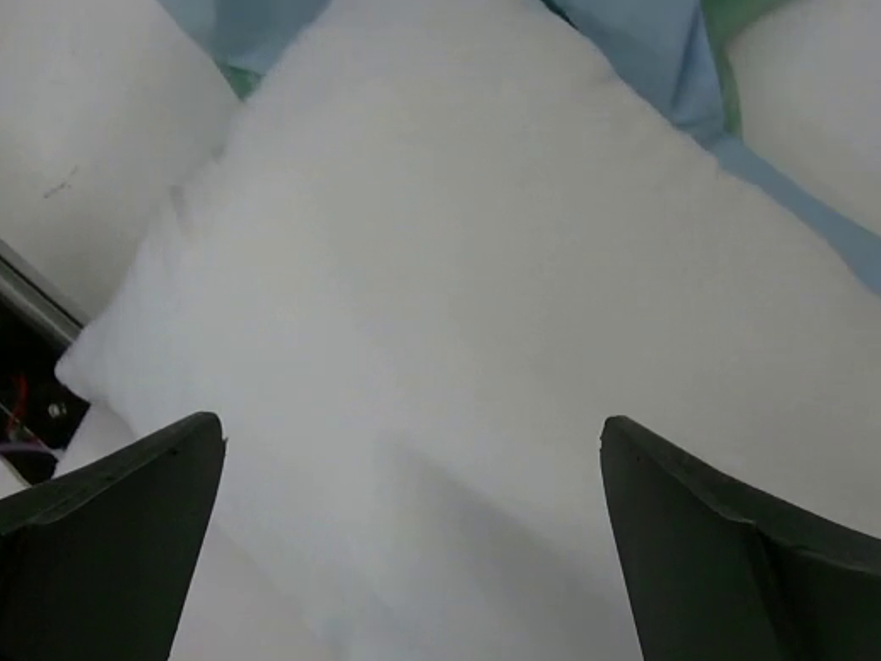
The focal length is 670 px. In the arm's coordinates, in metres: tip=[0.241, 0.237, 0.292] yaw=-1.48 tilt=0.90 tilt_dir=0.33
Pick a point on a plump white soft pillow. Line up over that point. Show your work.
Plump white soft pillow: at (451, 255)
Where the gripper would land: (505, 392)
Gap right in the image ≈ -0.020 m
Gap up in the image ≈ 0.053 m
Image right, in the arm's axes = (cos(yaw), sin(yaw)) = (cos(-1.48), sin(-1.48)) = (0.091, -0.996)
Image up, in the arm's axes = (-sin(yaw), cos(yaw)) = (0.996, 0.091)
Move = gap right × image right + gap up × image up = -0.020 × (0.091, -0.996) + 0.053 × (0.996, 0.091) = (0.051, 0.025) m
New position = tip + move = (0.241, 0.237) + (0.051, 0.025) = (0.292, 0.262) m
Length of the move = √(0.051² + 0.025²) = 0.057 m
Lined up before the move (within 0.02 m)? 0.057 ≥ 0.02, so no
